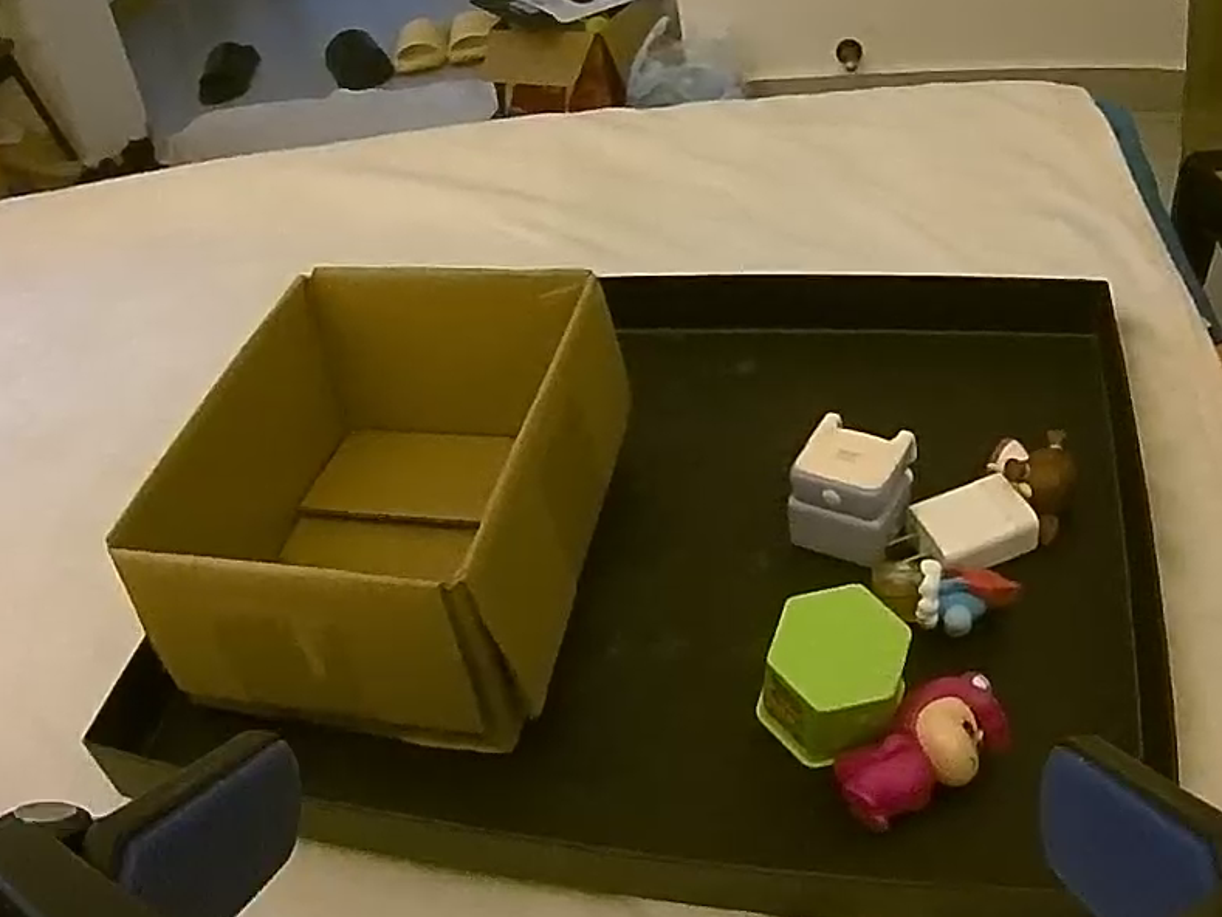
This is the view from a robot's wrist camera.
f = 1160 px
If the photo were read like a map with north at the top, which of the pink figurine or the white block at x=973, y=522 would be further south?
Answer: the pink figurine
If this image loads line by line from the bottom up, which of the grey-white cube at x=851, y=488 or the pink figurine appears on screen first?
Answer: the pink figurine
